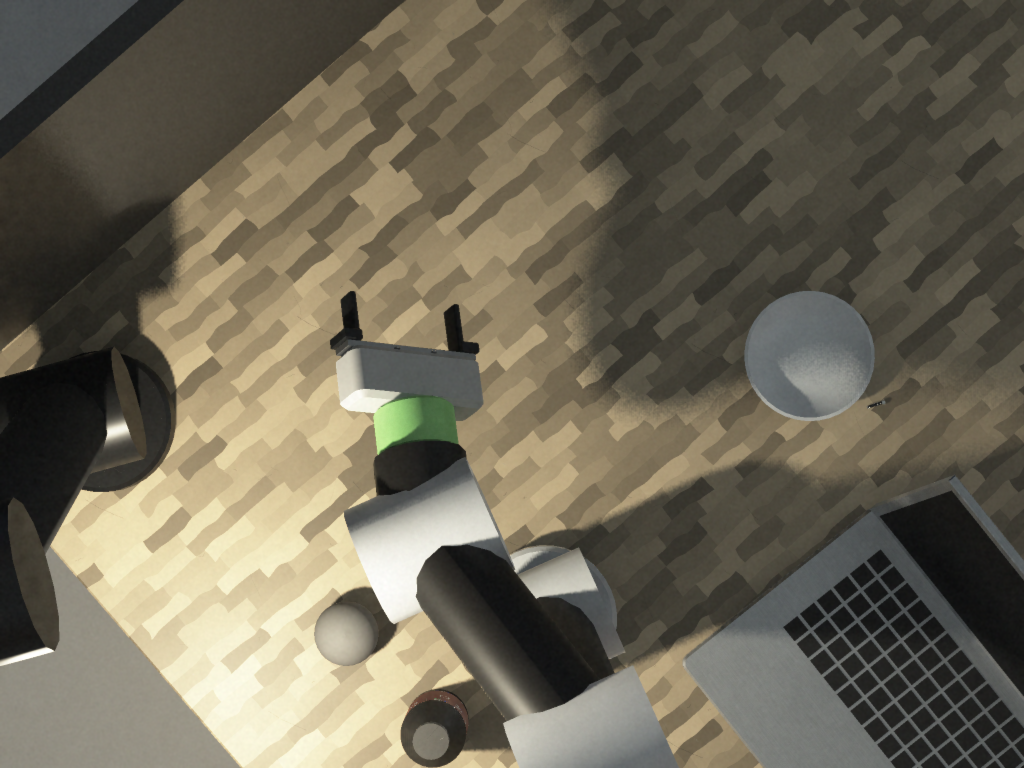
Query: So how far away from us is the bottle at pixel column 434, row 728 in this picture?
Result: Approx. 6.5 ft.
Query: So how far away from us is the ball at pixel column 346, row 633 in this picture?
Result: Approx. 6.8 ft.
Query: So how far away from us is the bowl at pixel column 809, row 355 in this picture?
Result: Approx. 7.0 ft.
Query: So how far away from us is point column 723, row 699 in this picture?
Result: Approx. 6.9 ft.
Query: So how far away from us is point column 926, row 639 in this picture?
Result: Approx. 6.9 ft.
